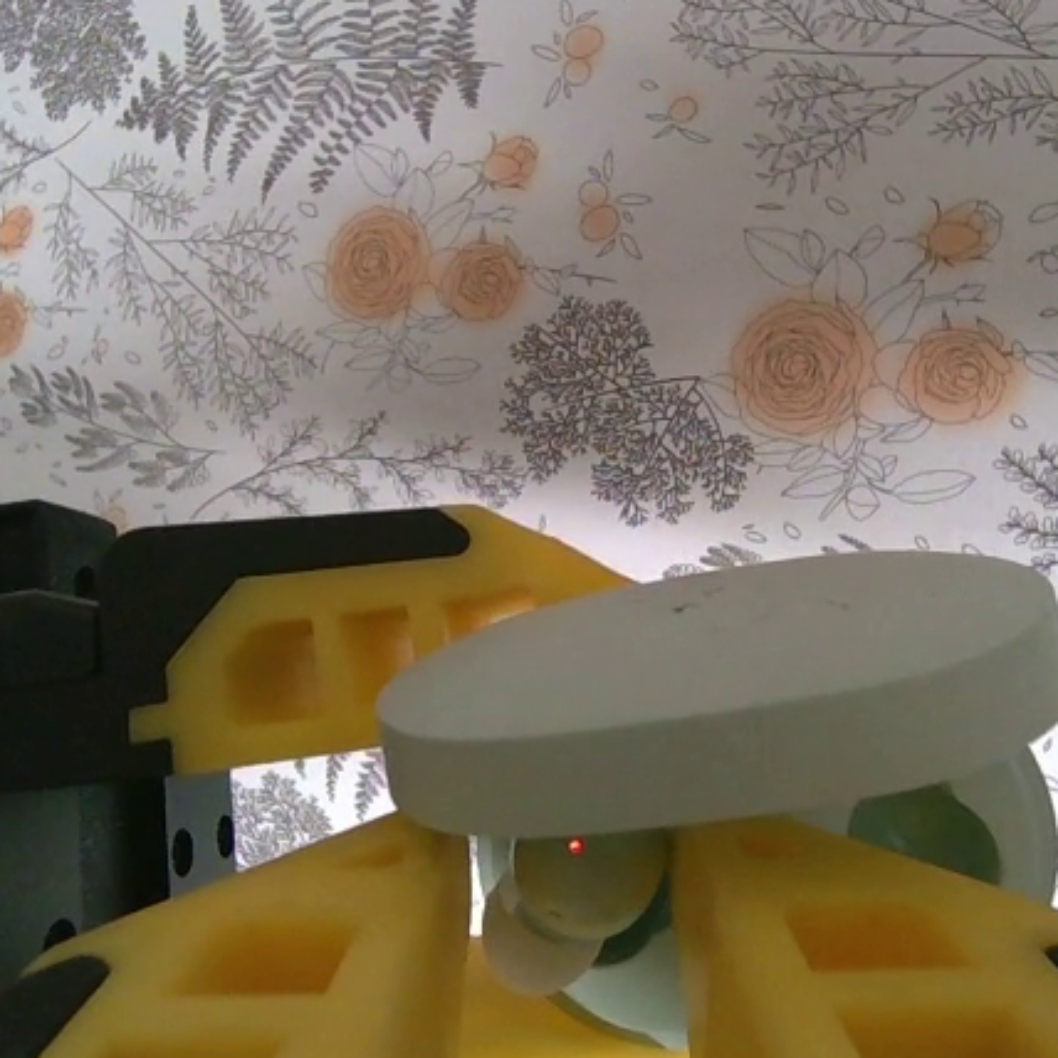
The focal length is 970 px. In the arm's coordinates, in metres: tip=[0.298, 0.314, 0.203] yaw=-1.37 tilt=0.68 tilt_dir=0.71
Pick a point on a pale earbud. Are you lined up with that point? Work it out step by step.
Pale earbud: pixel (596, 886)
Going straight down, the gripper lands at: (570, 844)
Gap right in the picture ≈ 0.005 m
Gap up in the picture ≈ -0.002 m
Picture right, in the arm's axes = (cos(yaw), sin(yaw)) = (cos(-1.37), sin(-1.37)) = (0.199, -0.980)
Picture up, in the arm's axes = (-sin(yaw), cos(yaw)) = (0.980, 0.199)
Move = gap right · picture right + gap up · picture up = 0.005 · (0.199, -0.980) + (-0.002) · (0.980, 0.199) = (-0.001, -0.005) m
Goal = tip + move = (0.298, 0.314) + (-0.001, -0.005) = (0.297, 0.309) m
Length of the move = √((-0.001)² + (-0.005)²) = 0.005 m
Lined up (within 0.02 m)? 0.005 < 0.02, so yes
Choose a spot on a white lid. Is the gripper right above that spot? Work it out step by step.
White lid: pixel (725, 688)
Going straight down, the gripper lands at: (570, 844)
Gap right in the picture ≈ 0.020 m
Gap up in the picture ≈ 0.016 m
Picture right, in the arm's axes = (cos(yaw), sin(yaw)) = (cos(-1.37), sin(-1.37)) = (0.199, -0.980)
Picture up, in the arm's axes = (-sin(yaw), cos(yaw)) = (0.980, 0.199)
Move = gap right · picture right + gap up · picture up = 0.020 · (0.199, -0.980) + 0.016 · (0.980, 0.199) = (0.020, -0.016) m
Goal = tip + move = (0.298, 0.314) + (0.020, -0.016) = (0.318, 0.298) m
Length of the move = √(0.020² + (-0.016)²) = 0.026 m
Lined up (within 0.02 m)? 0.026 ≥ 0.02, so no
